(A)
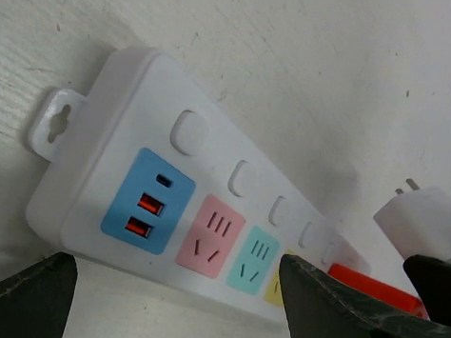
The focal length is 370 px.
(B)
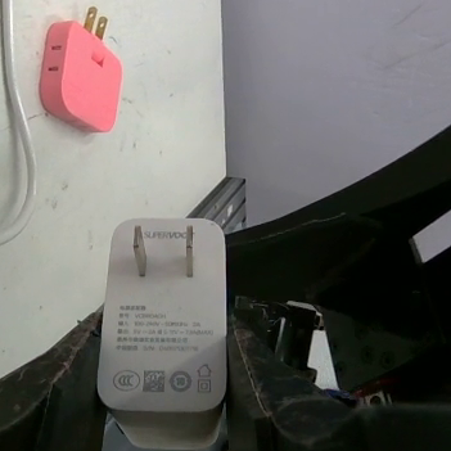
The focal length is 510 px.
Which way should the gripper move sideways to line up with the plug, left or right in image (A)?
Right

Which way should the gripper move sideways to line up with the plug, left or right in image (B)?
Left

